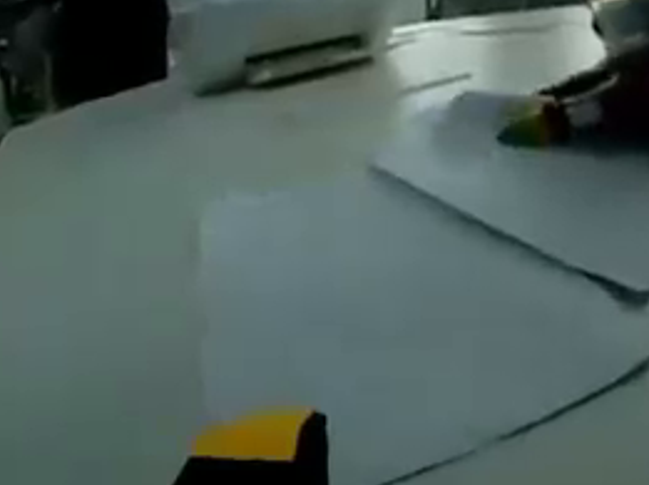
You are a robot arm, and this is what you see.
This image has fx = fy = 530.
Estimate the distance from the camera to pixel (341, 446). Answer in cm. Round it. Number only.
Answer: 20
Compute the depth of pixel (625, 75) in camera coordinates. Answer in cm. Round it. Number only.
Answer: 38
Pixel (78, 195) is how far from the camera (cm)? Round it. Number only.
Answer: 52
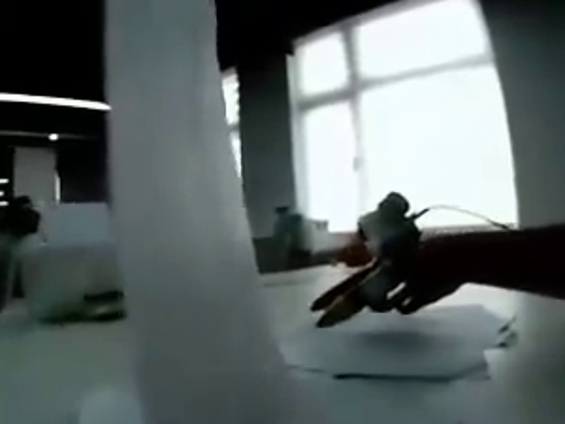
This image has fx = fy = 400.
Estimate the distance from the camera to pixel (360, 289). Answer in cm. Round it. Number only.
Answer: 49
Compute the depth of pixel (532, 91) in camera coordinates. Answer in cm. Round it. Number only.
Answer: 212
Pixel (328, 161) is how far from the camera (cm)? Round it. Number only.
Answer: 318
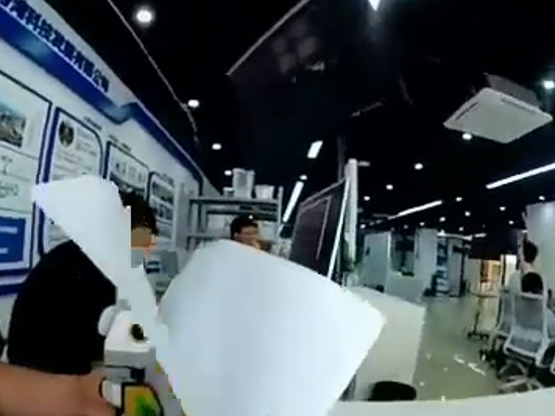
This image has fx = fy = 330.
Estimate the distance from the camera to pixel (133, 147). Answer in cm. Round it. Number only.
Answer: 299
Compute the depth of pixel (329, 236) in camera coordinates. Answer in cm. Round it. Number only.
Answer: 64
Pixel (0, 391) is how far from the camera (cm)? Round it. Number only.
Answer: 27
